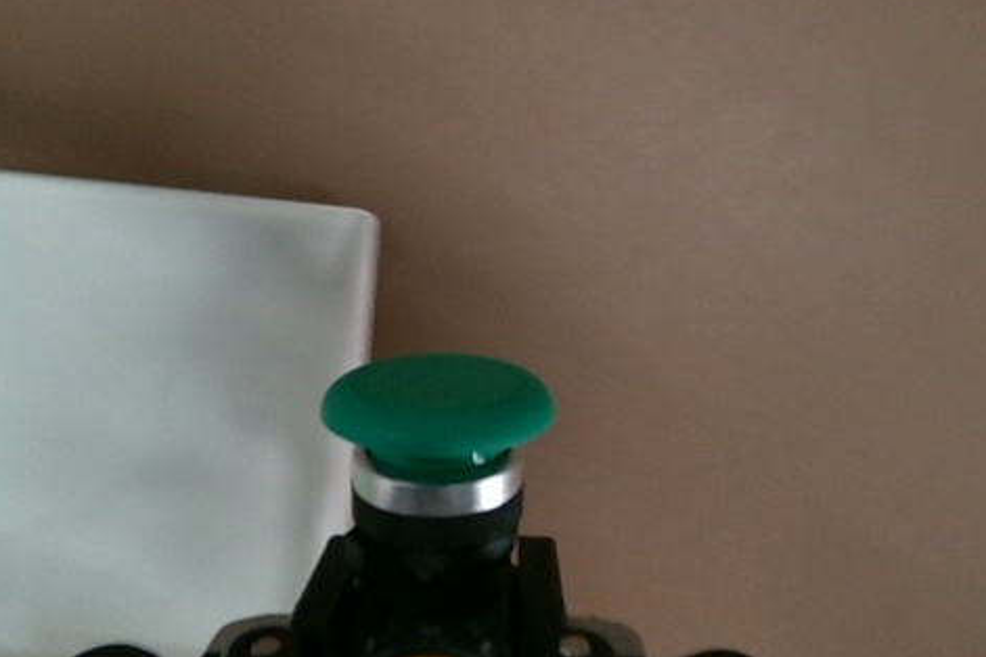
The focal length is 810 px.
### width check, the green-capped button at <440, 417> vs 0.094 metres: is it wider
no

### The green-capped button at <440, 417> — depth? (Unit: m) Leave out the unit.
0.135

